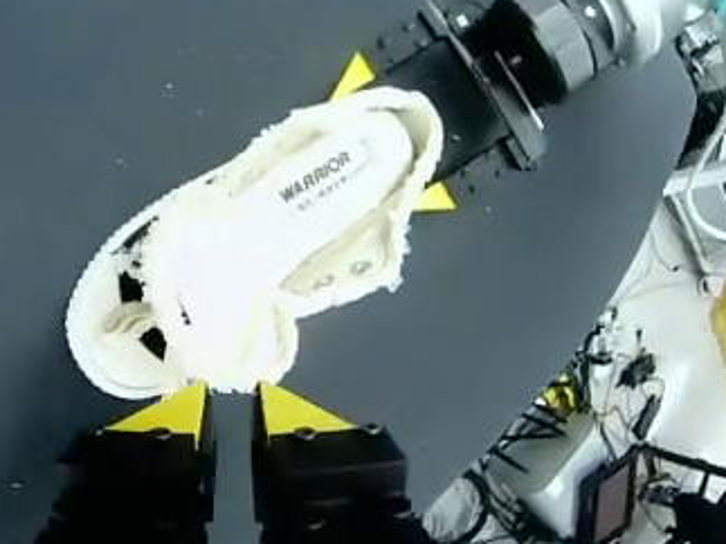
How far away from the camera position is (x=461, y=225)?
35.1 cm

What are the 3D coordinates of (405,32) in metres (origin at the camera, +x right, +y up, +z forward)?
(0.035, 0.154, 0.285)

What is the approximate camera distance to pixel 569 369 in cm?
134.4

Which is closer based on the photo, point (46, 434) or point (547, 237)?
point (46, 434)

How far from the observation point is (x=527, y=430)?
1.126 m

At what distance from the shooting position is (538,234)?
37.8cm

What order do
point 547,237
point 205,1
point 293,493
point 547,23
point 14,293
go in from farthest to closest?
point 547,237 → point 205,1 → point 14,293 → point 547,23 → point 293,493

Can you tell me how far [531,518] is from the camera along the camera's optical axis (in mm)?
1094

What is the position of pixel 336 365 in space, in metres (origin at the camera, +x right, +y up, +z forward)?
(-0.016, -0.063, 0.316)

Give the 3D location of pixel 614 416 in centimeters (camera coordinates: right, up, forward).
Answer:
(91.5, -51.9, 145.8)

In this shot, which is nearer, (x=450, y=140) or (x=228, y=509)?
(x=228, y=509)

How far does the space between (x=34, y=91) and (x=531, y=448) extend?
46.45 inches

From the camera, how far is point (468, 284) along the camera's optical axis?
35.2 cm

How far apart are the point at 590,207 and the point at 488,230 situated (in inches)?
4.89

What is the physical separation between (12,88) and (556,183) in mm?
434

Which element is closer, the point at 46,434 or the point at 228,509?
the point at 46,434

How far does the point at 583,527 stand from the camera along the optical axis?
0.990 m

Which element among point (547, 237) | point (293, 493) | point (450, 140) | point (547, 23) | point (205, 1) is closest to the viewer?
point (293, 493)

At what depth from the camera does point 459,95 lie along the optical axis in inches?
13.92

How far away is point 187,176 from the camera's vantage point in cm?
28.3

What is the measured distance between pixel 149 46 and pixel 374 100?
0.521 ft

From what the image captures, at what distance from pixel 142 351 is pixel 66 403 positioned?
84 millimetres

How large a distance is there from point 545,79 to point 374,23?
0.158 meters
